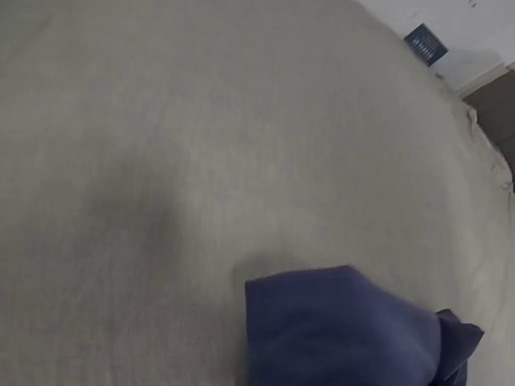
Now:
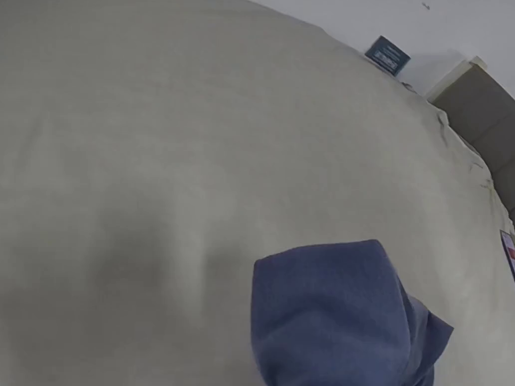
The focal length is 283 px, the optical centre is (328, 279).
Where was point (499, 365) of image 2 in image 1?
[499, 369]
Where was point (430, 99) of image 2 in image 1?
[462, 95]
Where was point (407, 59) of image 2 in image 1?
[444, 51]
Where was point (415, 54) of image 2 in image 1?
[454, 47]
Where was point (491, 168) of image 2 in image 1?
[513, 171]
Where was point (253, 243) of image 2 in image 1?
[259, 164]
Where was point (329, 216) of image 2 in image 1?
[349, 163]
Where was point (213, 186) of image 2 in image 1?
[226, 99]
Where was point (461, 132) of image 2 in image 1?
[488, 133]
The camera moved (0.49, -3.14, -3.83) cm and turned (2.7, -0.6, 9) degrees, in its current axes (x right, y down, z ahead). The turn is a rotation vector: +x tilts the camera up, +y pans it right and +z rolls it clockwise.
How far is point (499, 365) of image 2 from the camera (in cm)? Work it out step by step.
Same point in image 1: (499, 369)
Lens distortion: too large to triangulate
Depth by eye ≈ 41.1 cm
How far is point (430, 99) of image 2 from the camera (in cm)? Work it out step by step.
Same point in image 1: (462, 95)
Lens distortion: too large to triangulate
Depth by eye ≈ 103.6 cm
